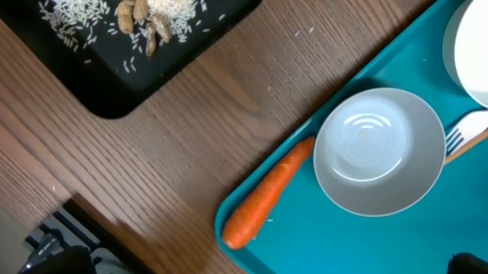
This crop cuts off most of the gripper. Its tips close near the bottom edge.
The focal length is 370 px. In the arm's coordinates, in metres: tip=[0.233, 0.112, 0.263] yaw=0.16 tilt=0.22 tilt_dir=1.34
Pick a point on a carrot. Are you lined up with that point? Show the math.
Carrot: pixel (243, 225)
Spot straight below the gripper: (247, 100)
Error right in the image ≈ -0.005 m
Error up in the image ≈ -0.118 m
Image right, in the arm's axes = (cos(yaw), sin(yaw)) = (cos(0.16), sin(0.16)) = (0.987, 0.159)
Image up, in the arm's axes = (-sin(yaw), cos(yaw)) = (-0.159, 0.987)
Move = error right × image right + error up × image up = -0.005 × (0.987, 0.159) + (-0.118) × (-0.159, 0.987) = (0.014, -0.117) m
Target = tip + move = (0.233, 0.112) + (0.014, -0.117) = (0.247, -0.005) m
Length of the move = √(0.014² + (-0.117)²) = 0.118 m
Lined up (within 0.02 m)? 0.118 ≥ 0.02, so no
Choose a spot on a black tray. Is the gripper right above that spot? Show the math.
Black tray: pixel (112, 89)
Spot straight below the gripper: (247, 100)
Error right in the image ≈ -0.125 m
Error up in the image ≈ 0.011 m
Image right, in the arm's axes = (cos(yaw), sin(yaw)) = (cos(0.16), sin(0.16)) = (0.987, 0.159)
Image up, in the arm's axes = (-sin(yaw), cos(yaw)) = (-0.159, 0.987)
Move = error right × image right + error up × image up = -0.125 × (0.987, 0.159) + 0.011 × (-0.159, 0.987) = (-0.125, -0.009) m
Target = tip + move = (0.233, 0.112) + (-0.125, -0.009) = (0.108, 0.103) m
Length of the move = √((-0.125)² + (-0.009)²) = 0.125 m
Lined up (within 0.02 m)? 0.125 ≥ 0.02, so no
